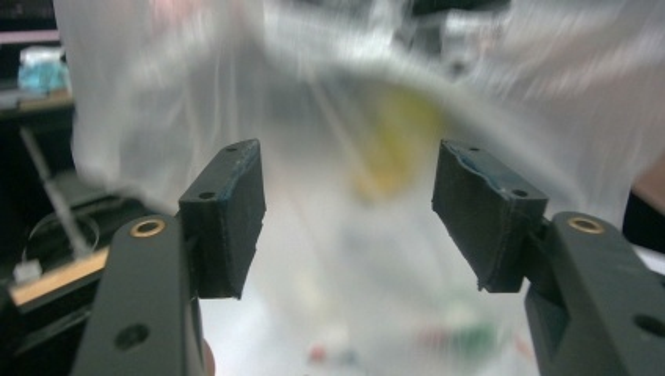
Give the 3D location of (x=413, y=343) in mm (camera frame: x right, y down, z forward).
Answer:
(70, 135, 295)

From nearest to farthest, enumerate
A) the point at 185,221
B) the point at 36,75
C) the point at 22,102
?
the point at 185,221
the point at 22,102
the point at 36,75

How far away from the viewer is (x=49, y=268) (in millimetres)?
1365

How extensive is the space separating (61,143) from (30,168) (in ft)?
0.478

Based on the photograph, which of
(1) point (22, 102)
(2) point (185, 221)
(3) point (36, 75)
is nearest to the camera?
(2) point (185, 221)

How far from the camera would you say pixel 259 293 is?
0.353 m

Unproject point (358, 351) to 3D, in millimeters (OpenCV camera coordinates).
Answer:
(22, 140, 291)

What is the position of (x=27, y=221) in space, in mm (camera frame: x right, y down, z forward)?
(-1254, 137, 1387)

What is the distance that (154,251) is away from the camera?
69mm

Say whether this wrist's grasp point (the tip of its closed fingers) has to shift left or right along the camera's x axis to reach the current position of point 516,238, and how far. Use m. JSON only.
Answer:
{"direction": "right", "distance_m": 0.039}

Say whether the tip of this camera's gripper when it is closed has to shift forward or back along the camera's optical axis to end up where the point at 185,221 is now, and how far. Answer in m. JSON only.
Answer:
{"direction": "back", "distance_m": 0.031}

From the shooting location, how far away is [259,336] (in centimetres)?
30.8

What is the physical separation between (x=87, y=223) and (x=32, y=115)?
817 millimetres

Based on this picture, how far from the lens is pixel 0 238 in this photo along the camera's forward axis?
1360 millimetres

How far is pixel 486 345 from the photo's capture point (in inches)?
11.45

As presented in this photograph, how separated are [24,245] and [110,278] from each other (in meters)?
1.848

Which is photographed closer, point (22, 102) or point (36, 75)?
point (22, 102)

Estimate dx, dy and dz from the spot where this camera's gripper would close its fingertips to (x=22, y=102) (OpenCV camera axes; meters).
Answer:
(-0.826, -0.223, 0.788)

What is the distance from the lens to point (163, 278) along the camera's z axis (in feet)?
0.205

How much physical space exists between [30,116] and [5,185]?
74.0 centimetres

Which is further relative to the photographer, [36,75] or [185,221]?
[36,75]

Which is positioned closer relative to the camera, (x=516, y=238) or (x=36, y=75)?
(x=516, y=238)

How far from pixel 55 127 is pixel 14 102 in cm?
49.3

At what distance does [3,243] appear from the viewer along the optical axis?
1368mm

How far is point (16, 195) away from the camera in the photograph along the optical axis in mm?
1334

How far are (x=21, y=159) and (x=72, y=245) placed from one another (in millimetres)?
399

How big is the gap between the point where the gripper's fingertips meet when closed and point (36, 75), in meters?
1.330
